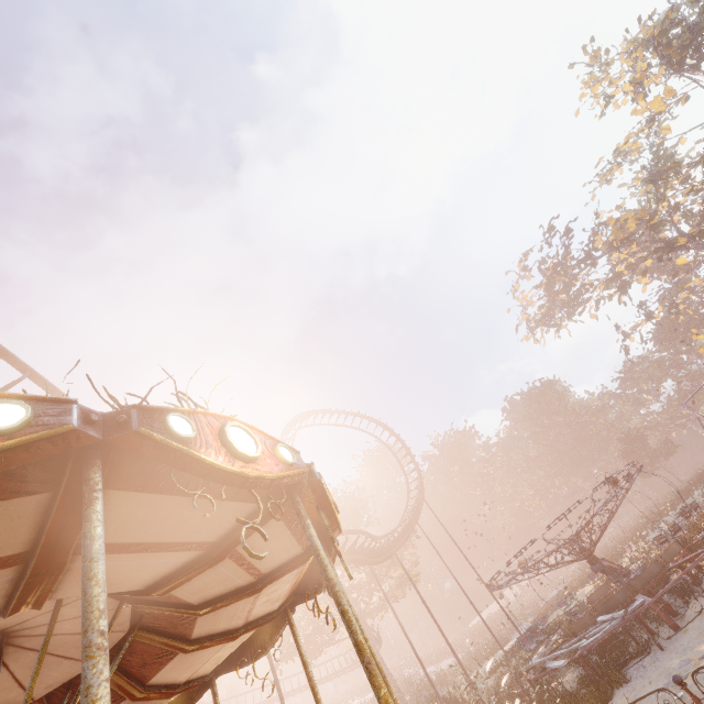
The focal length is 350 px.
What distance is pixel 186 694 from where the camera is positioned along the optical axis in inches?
243

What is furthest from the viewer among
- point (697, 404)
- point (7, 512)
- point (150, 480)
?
point (697, 404)

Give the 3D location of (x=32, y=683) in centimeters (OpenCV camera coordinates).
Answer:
(-281, 292, 310)

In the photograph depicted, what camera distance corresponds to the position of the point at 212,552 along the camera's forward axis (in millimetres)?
3436

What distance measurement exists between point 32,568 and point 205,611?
8.49ft

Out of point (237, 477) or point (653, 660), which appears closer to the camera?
point (237, 477)

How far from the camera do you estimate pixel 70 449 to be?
2018 mm

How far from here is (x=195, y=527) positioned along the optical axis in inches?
124

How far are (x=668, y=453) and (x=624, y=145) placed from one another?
39.7 meters

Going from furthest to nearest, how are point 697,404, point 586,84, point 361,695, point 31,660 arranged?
point 697,404 > point 361,695 > point 586,84 > point 31,660

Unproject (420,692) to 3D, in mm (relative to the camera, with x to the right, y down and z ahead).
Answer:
(6952, 34426, 35594)

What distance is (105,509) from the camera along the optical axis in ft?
8.18

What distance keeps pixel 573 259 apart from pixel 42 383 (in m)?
41.7

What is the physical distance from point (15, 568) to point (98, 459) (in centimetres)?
104

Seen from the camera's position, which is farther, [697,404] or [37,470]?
[697,404]

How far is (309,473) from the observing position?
377 cm

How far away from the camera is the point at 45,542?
2.31 metres

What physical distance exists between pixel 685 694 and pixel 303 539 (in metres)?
9.83

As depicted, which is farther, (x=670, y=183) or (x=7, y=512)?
(x=670, y=183)

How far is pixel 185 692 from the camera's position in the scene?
618 centimetres

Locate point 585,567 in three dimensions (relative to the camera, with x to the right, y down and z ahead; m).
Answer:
(28.18, 25.93, 42.44)

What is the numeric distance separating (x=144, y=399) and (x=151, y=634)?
4194mm

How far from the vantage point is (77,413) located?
2100mm
